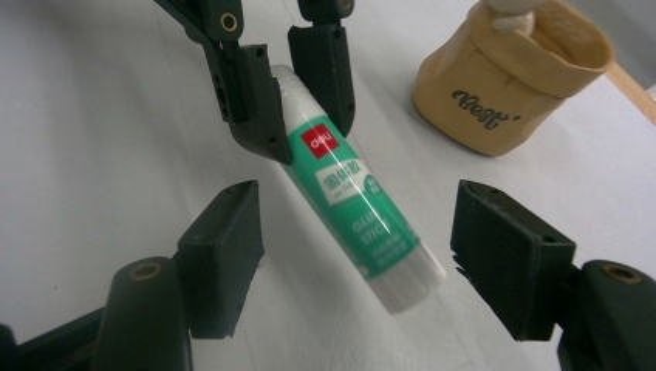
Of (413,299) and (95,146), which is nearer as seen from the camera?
(413,299)

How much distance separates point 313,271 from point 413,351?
5.8 centimetres

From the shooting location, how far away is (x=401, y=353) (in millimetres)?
149

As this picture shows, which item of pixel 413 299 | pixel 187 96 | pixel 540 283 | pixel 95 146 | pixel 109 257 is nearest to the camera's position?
pixel 540 283

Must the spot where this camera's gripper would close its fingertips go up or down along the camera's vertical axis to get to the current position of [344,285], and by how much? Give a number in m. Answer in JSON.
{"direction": "down", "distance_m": 0.038}

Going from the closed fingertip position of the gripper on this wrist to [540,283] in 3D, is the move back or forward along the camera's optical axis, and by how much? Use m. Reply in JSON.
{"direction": "back", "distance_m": 0.043}

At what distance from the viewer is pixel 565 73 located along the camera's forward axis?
16.6 centimetres

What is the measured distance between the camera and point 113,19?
206mm

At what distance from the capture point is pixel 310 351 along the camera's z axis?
0.140 m

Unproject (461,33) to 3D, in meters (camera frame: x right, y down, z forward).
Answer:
(0.077, -0.087, 0.190)

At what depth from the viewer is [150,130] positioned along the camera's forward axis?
17.4 centimetres

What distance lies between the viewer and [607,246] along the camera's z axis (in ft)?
0.705

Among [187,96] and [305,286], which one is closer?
[305,286]

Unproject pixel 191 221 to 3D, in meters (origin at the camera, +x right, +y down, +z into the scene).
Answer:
(-0.063, 0.016, 0.155)

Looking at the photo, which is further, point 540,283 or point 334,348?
point 334,348

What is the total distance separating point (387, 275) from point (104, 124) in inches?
6.21

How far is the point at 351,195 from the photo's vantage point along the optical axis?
111mm

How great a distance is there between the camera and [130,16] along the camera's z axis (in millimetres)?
211

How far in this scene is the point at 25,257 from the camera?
13.2cm

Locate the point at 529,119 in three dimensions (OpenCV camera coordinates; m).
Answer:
(0.118, -0.039, 0.194)

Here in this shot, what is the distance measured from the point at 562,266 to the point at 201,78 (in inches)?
7.79

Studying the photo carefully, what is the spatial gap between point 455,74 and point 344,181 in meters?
0.125

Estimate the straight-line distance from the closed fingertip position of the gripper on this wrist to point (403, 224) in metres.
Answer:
0.017

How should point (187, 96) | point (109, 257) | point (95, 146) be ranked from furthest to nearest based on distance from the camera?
point (187, 96) → point (95, 146) → point (109, 257)

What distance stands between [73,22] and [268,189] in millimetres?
156

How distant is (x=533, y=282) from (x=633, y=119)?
33.9 cm

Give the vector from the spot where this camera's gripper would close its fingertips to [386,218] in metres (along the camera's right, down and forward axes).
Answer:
(0.010, 0.002, -0.003)
